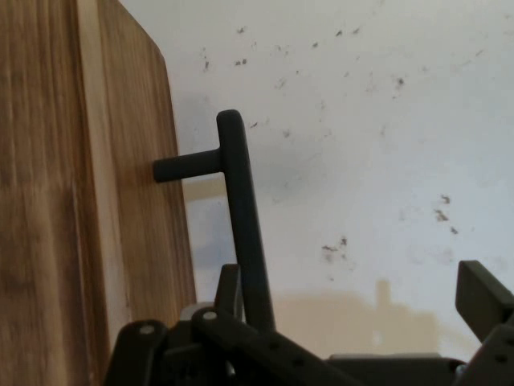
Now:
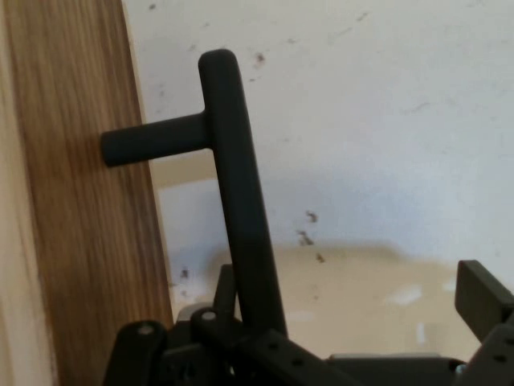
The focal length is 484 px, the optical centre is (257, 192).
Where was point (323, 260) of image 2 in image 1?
[454, 232]
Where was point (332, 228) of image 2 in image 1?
[462, 208]
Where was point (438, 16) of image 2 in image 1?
out of view
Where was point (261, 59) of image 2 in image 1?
[403, 81]
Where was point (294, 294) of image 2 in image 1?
[431, 258]
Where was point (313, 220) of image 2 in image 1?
[446, 202]
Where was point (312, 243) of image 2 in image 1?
[445, 219]
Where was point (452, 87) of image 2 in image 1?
out of view
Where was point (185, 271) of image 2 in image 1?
[343, 239]
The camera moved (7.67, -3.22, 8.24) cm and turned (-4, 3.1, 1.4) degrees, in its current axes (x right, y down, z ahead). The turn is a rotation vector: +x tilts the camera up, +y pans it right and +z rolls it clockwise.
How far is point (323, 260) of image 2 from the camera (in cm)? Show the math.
In image 1: (454, 232)
Lens distortion: small
With the camera's turn undone = (454, 232) rotated by (4, -3.1, -1.4) degrees = (424, 193)
Shift in x = 424 - 323 = 101 px
Pixels from centre = 424 - 257 = 167 px
Depth = (focal length * move right - pixels from centre * move ahead) / shift = (484 * 7.67 - 167 * 8.24) / 101 = (3712.28 - 1376.08) / 101 = 2336.2 / 101 = 23.1 cm
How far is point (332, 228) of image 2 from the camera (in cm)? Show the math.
In image 1: (462, 208)
Lens distortion: small
With the camera's turn undone = (462, 208) rotated by (4, -3.1, -1.4) degrees = (432, 170)
Shift in x = 432 - 332 = 100 px
Pixels from centre = 432 - 257 = 175 px
Depth = (focal length * move right - pixels from centre * move ahead) / shift = (484 * 7.67 - 175 * 8.24) / 100 = (3712.28 - 1442) / 100 = 2270.28 / 100 = 22.7 cm
